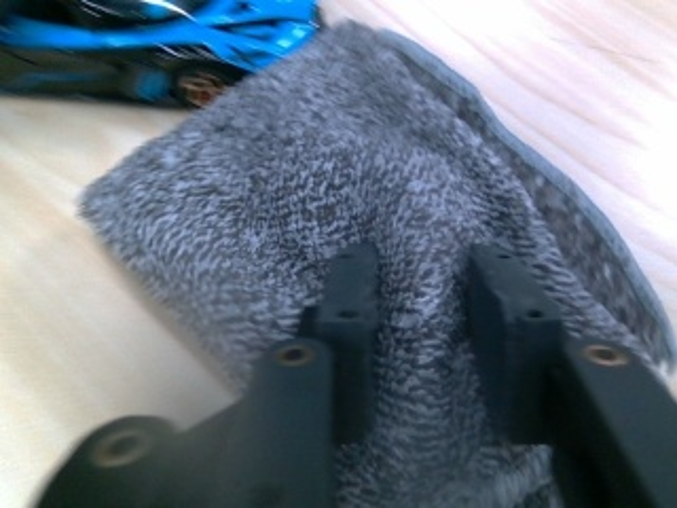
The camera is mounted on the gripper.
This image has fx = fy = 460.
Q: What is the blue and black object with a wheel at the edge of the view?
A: It appears to be a toy car.
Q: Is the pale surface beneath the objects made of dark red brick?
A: No, the surface is light-coloured and has a wood-grain appearance.
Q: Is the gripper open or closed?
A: The gripper is open.
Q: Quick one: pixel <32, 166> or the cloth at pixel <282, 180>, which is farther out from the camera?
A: Pixel <32, 166> sits farther back.
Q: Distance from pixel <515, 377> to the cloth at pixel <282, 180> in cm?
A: About 6.8 centimeters, straight-line.
